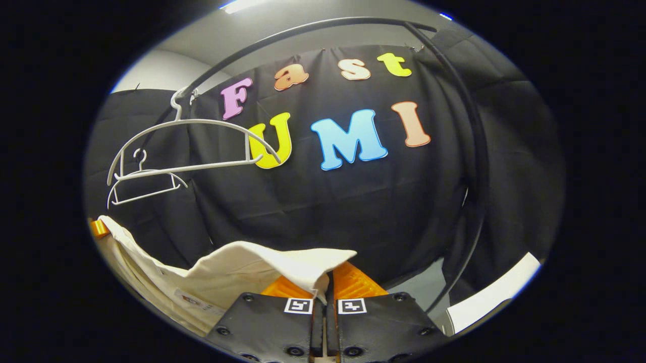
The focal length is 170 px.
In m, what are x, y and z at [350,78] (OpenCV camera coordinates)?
(0.161, -0.741, 0.785)

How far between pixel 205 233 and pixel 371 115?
53.79 inches

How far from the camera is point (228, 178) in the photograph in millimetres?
901

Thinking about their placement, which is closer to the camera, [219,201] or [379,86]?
[379,86]

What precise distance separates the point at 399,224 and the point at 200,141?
60.67 inches

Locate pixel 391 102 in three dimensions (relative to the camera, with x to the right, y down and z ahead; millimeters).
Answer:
(402, -557, 780)

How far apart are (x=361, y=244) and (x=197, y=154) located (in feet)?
4.444

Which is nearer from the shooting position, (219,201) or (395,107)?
(395,107)

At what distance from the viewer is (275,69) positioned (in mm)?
834

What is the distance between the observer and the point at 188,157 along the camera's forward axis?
890 millimetres

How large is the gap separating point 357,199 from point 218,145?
101.1cm

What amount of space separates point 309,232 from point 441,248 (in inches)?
42.59

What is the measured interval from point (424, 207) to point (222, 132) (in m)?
1.480

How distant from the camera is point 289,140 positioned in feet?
2.854

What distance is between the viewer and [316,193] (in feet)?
2.954

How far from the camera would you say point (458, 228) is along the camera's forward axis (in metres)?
0.896

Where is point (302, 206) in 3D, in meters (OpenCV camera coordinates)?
(-0.125, 0.140, 0.915)

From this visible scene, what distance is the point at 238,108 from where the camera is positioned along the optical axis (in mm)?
909

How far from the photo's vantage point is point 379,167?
85.1 cm

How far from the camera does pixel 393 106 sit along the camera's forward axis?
77.8 centimetres
